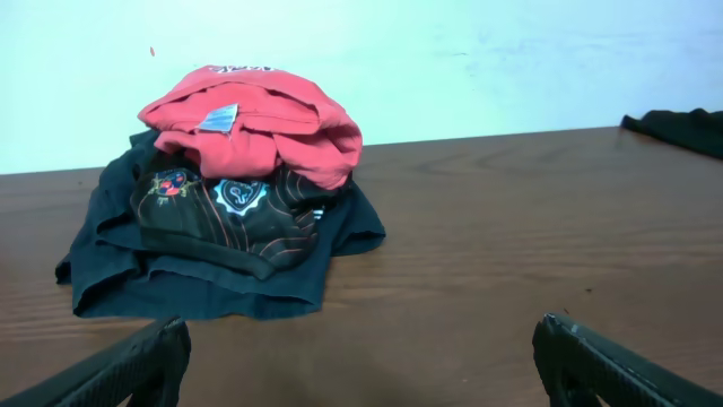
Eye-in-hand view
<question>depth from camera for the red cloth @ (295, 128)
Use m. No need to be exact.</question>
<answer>About 0.34 m from the camera.</answer>
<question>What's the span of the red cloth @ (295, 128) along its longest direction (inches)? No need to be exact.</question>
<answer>I'd put the red cloth @ (295, 128) at 9 in.</answer>
